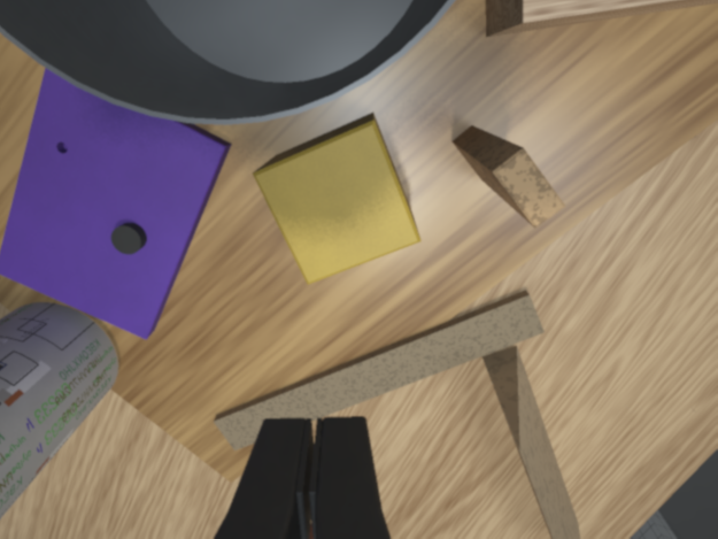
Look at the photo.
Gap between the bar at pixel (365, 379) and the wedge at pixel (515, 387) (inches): 0.2
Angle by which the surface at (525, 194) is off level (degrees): 0
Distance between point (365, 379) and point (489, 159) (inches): 5.7
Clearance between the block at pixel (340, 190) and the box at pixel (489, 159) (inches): 1.1
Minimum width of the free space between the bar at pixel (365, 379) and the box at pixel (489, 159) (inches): 2.5
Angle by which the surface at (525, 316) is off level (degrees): 0
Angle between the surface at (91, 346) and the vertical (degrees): 0
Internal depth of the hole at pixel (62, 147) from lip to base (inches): 0.2
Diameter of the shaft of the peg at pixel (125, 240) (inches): 0.6
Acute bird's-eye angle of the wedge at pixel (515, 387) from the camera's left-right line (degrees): 67
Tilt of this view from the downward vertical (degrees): 22
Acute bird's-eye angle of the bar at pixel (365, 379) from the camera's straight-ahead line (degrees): 60
